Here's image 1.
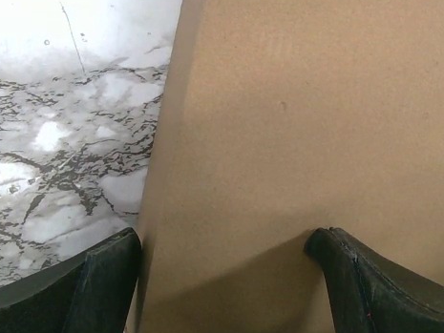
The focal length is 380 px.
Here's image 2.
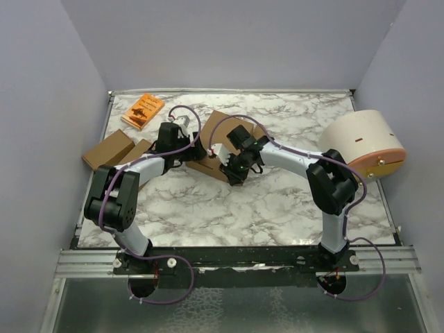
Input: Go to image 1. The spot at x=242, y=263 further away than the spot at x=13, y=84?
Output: nope
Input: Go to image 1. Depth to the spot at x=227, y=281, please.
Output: 0.136 m
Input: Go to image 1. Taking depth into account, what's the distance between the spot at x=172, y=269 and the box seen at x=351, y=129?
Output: 0.089 m
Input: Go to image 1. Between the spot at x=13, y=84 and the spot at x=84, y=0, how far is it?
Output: 0.050 m
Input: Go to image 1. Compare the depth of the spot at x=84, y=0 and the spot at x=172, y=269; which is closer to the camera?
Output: the spot at x=172, y=269
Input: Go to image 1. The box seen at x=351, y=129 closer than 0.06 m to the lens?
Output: nope
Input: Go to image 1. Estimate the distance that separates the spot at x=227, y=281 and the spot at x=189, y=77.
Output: 0.075 m
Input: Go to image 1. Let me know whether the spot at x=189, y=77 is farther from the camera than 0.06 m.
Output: yep
